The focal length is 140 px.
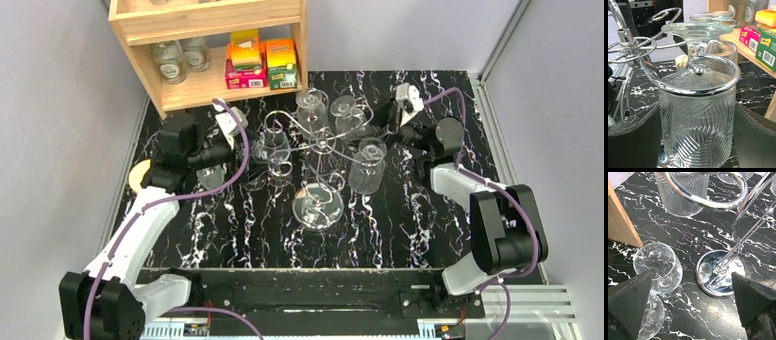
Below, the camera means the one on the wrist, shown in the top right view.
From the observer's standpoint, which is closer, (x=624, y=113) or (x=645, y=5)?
(x=645, y=5)

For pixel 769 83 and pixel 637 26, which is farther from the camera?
pixel 769 83

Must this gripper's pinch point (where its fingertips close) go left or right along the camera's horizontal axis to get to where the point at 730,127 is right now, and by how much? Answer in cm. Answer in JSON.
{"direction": "right", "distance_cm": 2.6}

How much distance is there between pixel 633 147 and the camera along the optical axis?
0.08m

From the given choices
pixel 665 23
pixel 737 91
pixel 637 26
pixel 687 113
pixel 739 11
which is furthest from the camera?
pixel 737 91

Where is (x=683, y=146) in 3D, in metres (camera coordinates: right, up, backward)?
(-0.007, -0.049, -0.107)

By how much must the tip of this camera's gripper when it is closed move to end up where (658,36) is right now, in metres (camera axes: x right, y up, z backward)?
(-0.088, 0.136, -0.188)

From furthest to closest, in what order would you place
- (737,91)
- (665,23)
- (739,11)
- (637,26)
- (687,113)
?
(737,91)
(739,11)
(665,23)
(637,26)
(687,113)

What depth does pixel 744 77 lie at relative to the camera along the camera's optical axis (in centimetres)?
63.1

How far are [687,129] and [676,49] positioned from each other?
0.75m

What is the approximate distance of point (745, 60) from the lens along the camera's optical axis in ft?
2.46

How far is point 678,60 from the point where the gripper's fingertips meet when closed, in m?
0.58

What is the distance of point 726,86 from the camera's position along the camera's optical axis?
3.97 inches

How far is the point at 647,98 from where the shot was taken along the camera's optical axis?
560 mm

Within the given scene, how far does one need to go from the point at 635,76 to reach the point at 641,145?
25.90 inches

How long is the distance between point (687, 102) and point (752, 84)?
1.828ft

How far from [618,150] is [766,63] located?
0.32 m

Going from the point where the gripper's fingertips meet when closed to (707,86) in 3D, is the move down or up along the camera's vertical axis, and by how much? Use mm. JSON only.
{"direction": "up", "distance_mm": 19}

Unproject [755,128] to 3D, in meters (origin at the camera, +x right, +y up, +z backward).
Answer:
(0.039, -0.027, -0.081)

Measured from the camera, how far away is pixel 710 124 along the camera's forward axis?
0.10m

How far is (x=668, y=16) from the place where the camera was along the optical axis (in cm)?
31.6

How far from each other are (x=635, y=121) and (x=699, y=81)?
0.05 metres

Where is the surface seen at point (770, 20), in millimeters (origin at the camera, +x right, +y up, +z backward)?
(188, 154, -317)

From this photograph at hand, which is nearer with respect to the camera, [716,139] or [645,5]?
[716,139]

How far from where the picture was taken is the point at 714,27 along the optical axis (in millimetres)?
94

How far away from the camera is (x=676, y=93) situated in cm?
9.7

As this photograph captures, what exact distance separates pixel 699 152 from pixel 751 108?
0.43 m
